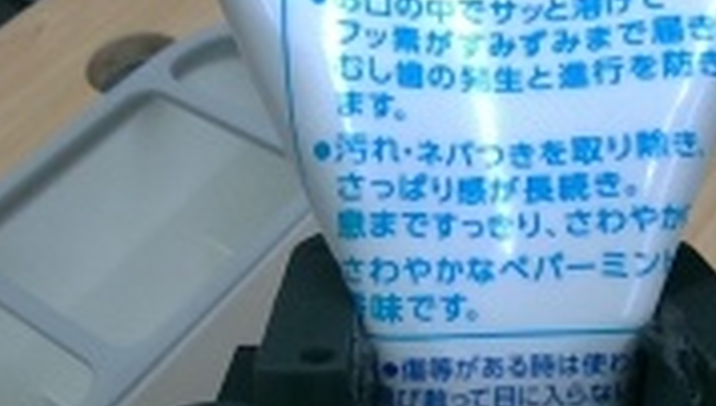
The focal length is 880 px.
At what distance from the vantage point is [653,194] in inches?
3.40

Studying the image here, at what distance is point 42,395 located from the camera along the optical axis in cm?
25.7

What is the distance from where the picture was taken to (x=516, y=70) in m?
0.085

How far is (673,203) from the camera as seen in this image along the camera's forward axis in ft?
0.285

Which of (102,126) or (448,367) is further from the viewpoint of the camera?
(102,126)

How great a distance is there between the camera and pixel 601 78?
85 mm

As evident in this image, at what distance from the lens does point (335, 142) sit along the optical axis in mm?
88

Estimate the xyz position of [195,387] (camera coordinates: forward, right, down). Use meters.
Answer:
(0.216, -0.040, 0.046)

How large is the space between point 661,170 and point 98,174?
0.203 meters

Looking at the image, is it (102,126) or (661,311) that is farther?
(102,126)

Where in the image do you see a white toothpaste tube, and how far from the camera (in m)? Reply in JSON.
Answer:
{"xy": [516, 130], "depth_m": 0.086}

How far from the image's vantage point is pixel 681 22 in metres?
0.084

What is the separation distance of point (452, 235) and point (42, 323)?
149 mm

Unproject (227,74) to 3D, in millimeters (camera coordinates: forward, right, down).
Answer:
(269, -38, -37)

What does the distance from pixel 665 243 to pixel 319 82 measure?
0.126ft

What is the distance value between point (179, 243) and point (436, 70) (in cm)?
19.8

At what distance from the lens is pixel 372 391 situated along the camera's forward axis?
8.9cm

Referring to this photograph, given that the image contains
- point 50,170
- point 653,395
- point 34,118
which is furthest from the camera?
point 34,118
